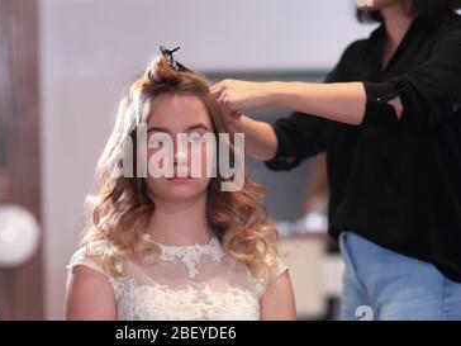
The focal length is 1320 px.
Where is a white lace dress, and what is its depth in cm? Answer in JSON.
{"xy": [185, 285], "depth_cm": 236.2}
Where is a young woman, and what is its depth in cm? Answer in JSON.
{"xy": [175, 221], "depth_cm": 241.1}
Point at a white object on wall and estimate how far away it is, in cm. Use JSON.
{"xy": [8, 236], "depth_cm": 257.4}
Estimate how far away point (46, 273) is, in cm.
253.1
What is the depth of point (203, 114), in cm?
234.6
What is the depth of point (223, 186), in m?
2.428
